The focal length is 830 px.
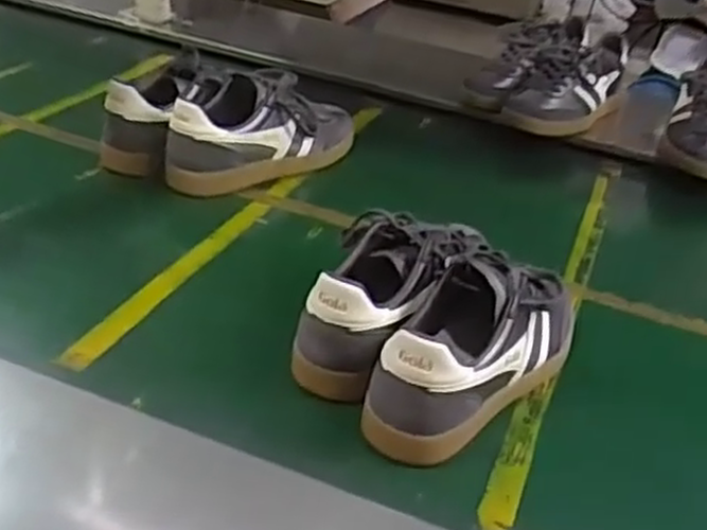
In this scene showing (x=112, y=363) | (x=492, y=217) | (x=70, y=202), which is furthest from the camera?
(x=492, y=217)

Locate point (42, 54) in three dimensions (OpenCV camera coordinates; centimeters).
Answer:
(-46.7, -31.7, 125.7)

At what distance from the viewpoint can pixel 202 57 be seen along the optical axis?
106.2 centimetres

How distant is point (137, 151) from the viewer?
0.96 m

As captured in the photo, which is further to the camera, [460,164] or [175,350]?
[460,164]

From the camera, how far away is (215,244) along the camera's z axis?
0.86 metres

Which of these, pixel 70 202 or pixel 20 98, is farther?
pixel 20 98

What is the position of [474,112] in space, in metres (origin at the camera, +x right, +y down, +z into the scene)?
(0.180, -0.226, 1.230)

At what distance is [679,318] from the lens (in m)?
0.84

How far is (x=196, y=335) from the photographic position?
29.09 inches

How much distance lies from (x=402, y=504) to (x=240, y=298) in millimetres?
266

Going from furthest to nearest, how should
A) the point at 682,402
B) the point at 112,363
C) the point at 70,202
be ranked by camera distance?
the point at 70,202
the point at 682,402
the point at 112,363

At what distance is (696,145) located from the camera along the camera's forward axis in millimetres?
1137

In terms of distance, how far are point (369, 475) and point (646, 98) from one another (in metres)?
1.33

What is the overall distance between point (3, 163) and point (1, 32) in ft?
1.41

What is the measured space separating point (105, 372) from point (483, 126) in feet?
2.47

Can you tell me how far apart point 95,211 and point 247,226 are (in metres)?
0.17

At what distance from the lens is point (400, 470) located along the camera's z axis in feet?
2.10

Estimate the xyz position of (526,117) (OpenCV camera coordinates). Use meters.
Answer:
(0.246, -0.210, 1.172)

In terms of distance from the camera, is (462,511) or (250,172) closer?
(462,511)

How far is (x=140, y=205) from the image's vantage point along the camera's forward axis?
37.73 inches

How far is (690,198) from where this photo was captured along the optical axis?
48.84 inches

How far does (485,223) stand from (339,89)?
1.145ft
